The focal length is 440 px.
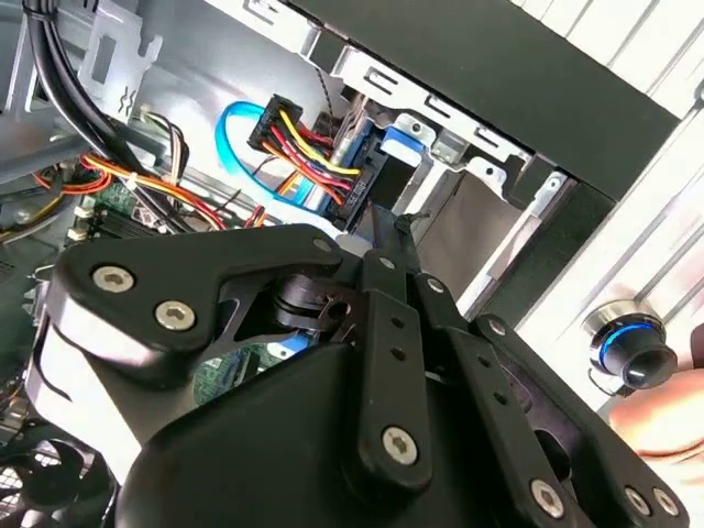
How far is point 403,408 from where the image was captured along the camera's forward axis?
71 millimetres

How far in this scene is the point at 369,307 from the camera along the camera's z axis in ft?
0.313

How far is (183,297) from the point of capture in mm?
76

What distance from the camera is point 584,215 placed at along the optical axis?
0.561 ft

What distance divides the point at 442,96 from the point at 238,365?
29.8 centimetres

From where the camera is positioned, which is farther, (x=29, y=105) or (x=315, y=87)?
(x=315, y=87)

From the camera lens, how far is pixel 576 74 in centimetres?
15.0

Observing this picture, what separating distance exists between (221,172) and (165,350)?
296mm

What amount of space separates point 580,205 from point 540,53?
0.059 m

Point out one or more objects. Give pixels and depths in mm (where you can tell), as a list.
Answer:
- blue-ringed button [627, 347]: 368 mm
- blue data cable [224, 152]
- disk [393, 150]: 174 mm

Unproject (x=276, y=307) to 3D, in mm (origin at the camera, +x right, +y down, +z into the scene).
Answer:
(-19, 12, 112)

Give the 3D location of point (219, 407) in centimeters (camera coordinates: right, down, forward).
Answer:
(-2.0, 2.2, 6.5)

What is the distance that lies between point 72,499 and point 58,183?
0.238m

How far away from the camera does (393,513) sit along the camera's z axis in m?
0.061

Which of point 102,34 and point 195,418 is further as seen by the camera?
point 102,34

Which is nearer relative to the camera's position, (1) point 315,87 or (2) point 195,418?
(2) point 195,418

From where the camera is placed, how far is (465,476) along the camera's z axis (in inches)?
2.87

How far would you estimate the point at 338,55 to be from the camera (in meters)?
0.152
